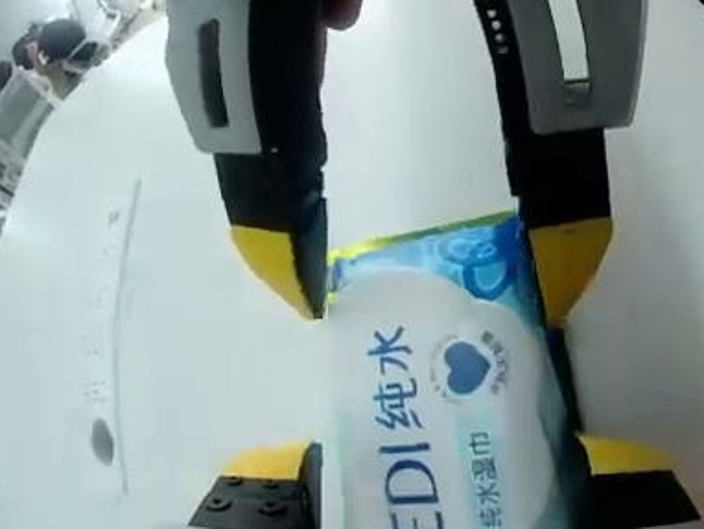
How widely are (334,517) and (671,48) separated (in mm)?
387

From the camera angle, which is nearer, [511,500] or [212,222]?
[511,500]

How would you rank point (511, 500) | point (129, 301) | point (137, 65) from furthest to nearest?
1. point (137, 65)
2. point (129, 301)
3. point (511, 500)

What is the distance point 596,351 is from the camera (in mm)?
154

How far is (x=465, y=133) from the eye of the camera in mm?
221

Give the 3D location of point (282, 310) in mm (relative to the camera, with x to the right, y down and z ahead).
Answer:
(-41, 26, 227)

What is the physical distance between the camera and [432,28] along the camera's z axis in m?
0.268

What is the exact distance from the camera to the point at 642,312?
150 mm

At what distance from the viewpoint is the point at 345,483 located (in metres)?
0.119

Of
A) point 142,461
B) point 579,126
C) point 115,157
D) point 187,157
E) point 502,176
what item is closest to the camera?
point 579,126

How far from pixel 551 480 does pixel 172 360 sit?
0.245 m

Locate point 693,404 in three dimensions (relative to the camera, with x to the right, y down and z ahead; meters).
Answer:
(0.159, 0.068, 0.124)

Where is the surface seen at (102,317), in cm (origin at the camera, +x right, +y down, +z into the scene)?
(-23.3, 4.5, 30.4)

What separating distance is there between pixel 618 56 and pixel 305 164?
0.078 metres

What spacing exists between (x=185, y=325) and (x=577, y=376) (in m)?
0.244

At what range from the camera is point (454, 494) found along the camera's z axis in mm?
101

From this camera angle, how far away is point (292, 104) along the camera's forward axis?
8.9 cm

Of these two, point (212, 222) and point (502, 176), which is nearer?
point (502, 176)

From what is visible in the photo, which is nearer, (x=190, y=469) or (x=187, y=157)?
(x=190, y=469)

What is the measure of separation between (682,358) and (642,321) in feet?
0.098

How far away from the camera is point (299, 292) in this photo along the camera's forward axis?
122mm

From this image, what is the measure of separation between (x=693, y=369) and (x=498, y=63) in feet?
0.573

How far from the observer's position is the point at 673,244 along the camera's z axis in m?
0.152
